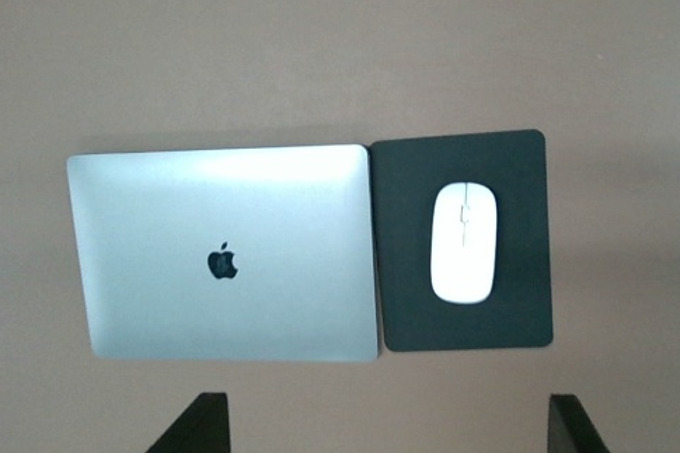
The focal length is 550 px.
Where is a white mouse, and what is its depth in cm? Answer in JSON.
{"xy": [463, 244], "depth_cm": 49.6}
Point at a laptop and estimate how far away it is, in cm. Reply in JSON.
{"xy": [219, 253], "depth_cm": 52.9}
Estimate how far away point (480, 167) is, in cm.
50.4
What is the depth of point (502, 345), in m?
0.527
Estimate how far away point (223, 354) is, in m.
0.548
